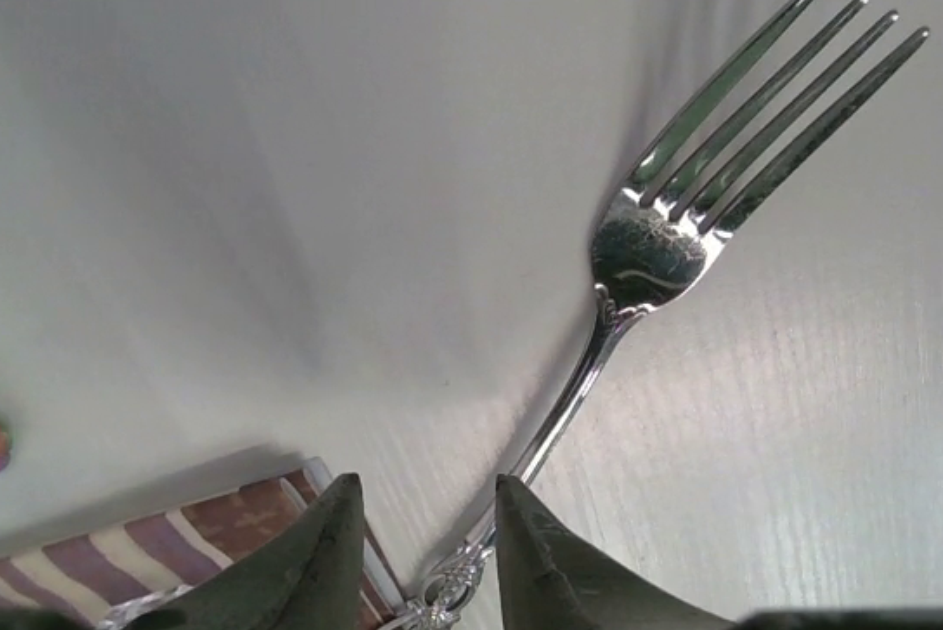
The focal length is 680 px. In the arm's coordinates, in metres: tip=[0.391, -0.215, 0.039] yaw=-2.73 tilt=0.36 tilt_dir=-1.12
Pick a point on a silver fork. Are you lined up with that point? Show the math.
Silver fork: pixel (664, 229)
Spot straight below the gripper: (428, 437)
Offset right in the picture: about 0.050 m
Offset up in the picture: about 0.052 m
Picture right, in the arm's axes = (cos(yaw), sin(yaw)) = (cos(-2.73), sin(-2.73)) = (-0.916, -0.400)
Picture up, in the arm's axes = (-sin(yaw), cos(yaw)) = (0.400, -0.916)
Move = offset right * picture right + offset up * picture up = 0.050 * (-0.916, -0.400) + 0.052 * (0.400, -0.916) = (-0.025, -0.068) m
Target = tip + move = (0.391, -0.215) + (-0.025, -0.068) = (0.366, -0.283) m
Distance to move = sqrt((-0.025)^2 + (-0.068)^2) = 0.072 m
Lined up (within 0.02 m)? 0.072 >= 0.02, so no
